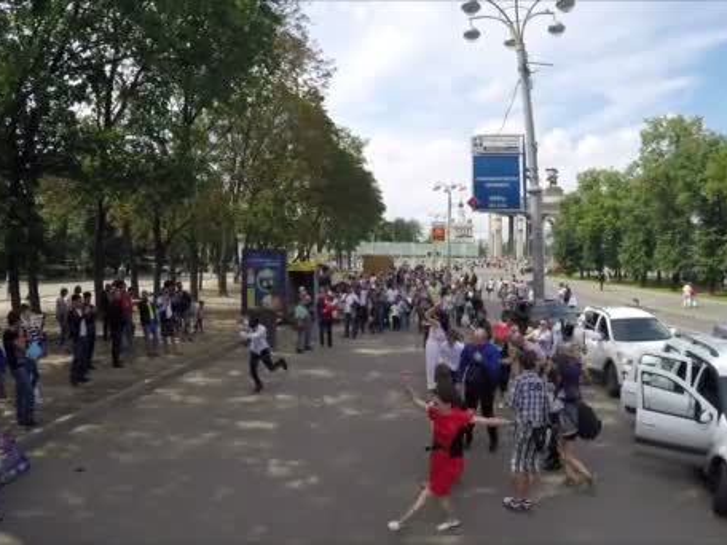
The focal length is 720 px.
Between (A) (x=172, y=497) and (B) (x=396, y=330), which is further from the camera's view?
(B) (x=396, y=330)

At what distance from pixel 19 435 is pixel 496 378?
6.78 m

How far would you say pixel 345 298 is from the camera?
25122 millimetres

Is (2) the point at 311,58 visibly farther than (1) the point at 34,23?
Yes

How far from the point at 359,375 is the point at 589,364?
16.8 feet

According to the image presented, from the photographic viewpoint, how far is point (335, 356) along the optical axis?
65.9 feet

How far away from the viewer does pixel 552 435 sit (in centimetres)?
921

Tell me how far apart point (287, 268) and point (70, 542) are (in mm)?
20591

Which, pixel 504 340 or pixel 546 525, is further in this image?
pixel 504 340

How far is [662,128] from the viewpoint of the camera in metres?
66.9

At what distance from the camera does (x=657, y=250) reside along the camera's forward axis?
65.9 m

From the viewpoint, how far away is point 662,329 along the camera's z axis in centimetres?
1477

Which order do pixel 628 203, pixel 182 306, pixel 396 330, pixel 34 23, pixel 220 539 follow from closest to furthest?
pixel 220 539 → pixel 34 23 → pixel 182 306 → pixel 396 330 → pixel 628 203

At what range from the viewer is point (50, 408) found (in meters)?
12.2

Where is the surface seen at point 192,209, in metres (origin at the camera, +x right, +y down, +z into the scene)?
(-7.31, -2.69, 30.88)

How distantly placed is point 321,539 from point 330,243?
6797cm

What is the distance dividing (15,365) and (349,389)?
20.9 ft

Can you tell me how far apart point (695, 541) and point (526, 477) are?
5.54 feet

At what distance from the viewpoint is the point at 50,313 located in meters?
31.7

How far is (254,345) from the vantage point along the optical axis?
14473mm

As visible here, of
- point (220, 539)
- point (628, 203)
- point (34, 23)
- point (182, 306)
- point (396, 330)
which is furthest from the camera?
point (628, 203)

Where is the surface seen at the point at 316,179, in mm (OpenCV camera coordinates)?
(-2568, -5099, 39482)

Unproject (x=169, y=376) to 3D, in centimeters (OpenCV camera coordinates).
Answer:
(-432, 233, 1615)
